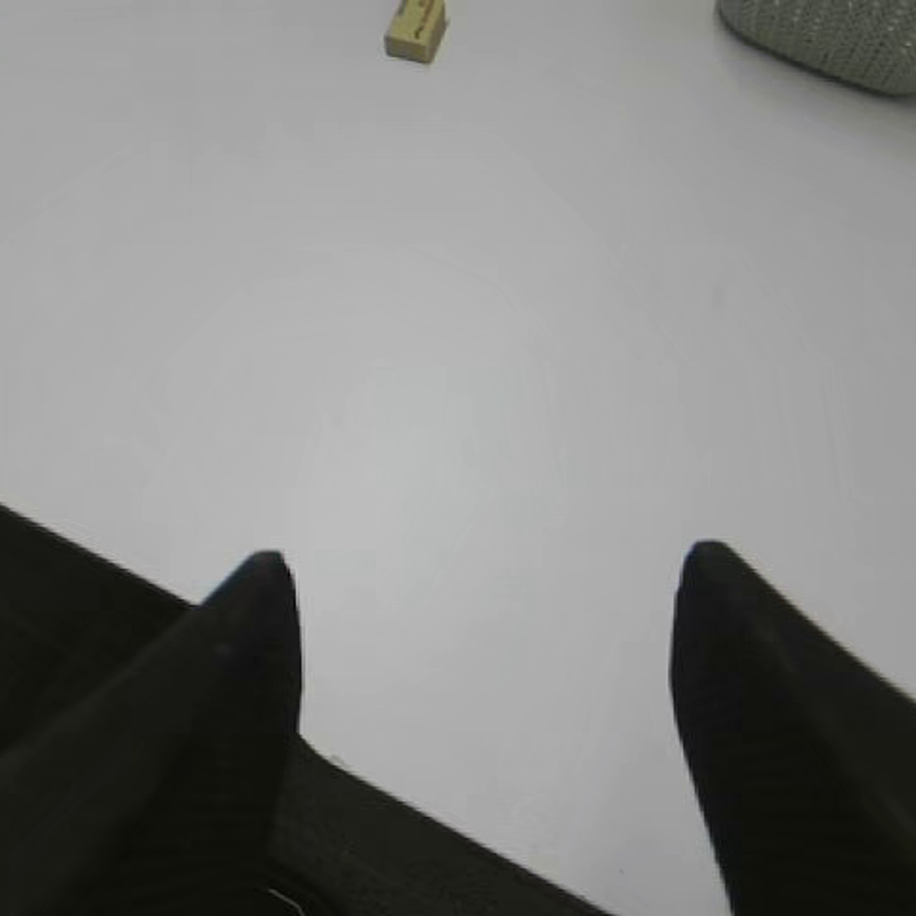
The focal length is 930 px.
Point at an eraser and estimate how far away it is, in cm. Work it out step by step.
Pixel: (415, 39)
Opposite edges: (388, 31), (443, 31)
Apparent size = 443 − 388 = 55 px
Actual size ≈ 2.6 cm
Depth = focal length × actual size ÷ apparent size = 930 × 2.6 ÷ 55 = 44.0 cm
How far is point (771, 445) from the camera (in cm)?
36.2
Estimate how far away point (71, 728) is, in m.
0.08
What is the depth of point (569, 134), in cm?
42.9
